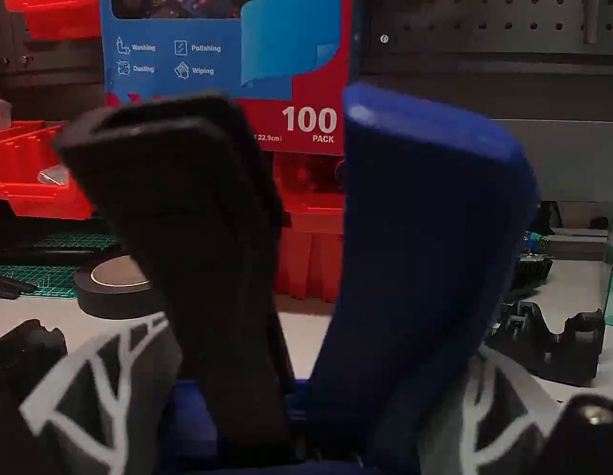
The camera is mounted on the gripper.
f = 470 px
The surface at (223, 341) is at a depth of 0.084 m.
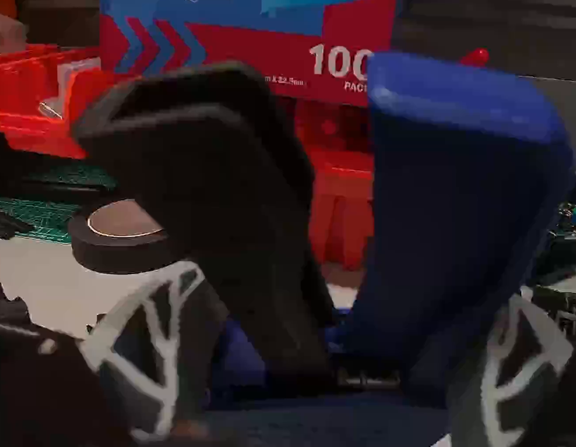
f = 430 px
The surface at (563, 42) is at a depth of 0.348 m.
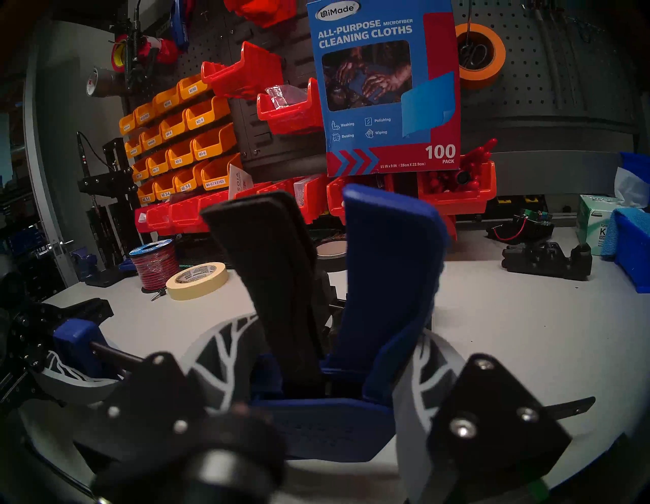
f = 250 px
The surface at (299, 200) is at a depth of 0.448 m.
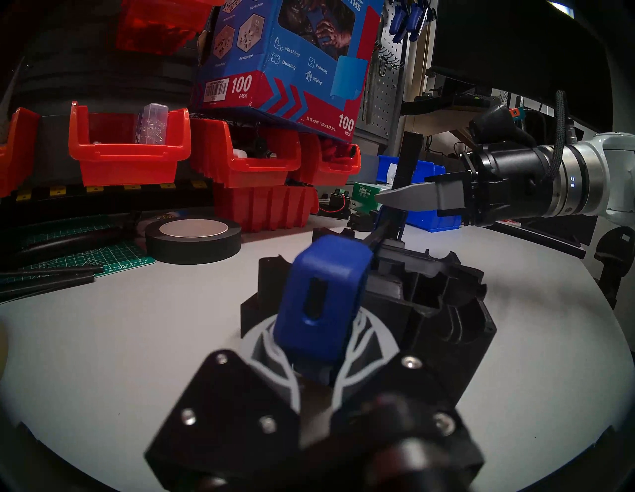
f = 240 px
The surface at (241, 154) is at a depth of 0.260 m.
